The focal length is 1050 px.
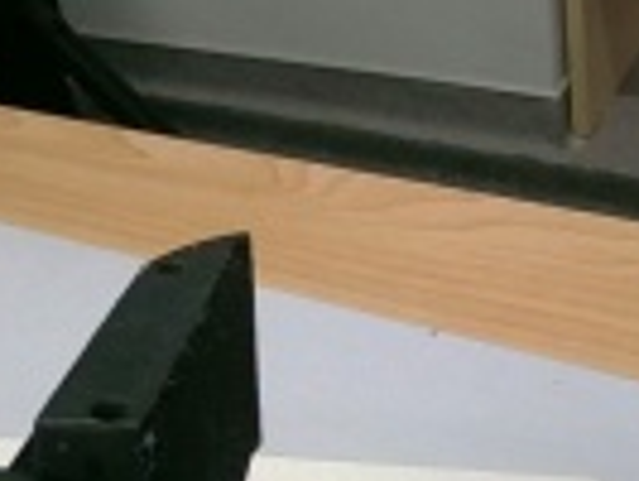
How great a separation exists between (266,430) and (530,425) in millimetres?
74

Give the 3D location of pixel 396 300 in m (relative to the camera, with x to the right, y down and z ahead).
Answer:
(0.028, 0.021, 0.364)

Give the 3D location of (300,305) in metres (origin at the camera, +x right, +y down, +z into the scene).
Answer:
(-0.005, 0.021, 0.338)

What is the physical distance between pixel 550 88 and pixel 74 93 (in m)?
0.69

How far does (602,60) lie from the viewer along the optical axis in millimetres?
1510

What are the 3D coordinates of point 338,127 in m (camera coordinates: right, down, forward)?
(0.034, -0.176, 1.640)

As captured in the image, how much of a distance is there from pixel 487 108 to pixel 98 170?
3.712 feet

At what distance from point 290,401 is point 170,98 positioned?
1.55 meters

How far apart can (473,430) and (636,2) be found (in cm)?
145.6

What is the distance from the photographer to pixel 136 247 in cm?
42.0

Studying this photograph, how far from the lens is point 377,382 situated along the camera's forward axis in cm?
30.4

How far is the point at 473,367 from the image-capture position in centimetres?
30.0

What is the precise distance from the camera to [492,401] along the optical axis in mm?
289

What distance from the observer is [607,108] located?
155.9 centimetres

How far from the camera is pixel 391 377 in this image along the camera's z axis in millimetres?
304

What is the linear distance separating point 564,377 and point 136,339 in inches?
8.73

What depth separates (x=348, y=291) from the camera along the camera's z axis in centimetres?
37.4

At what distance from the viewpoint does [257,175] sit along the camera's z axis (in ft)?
1.46
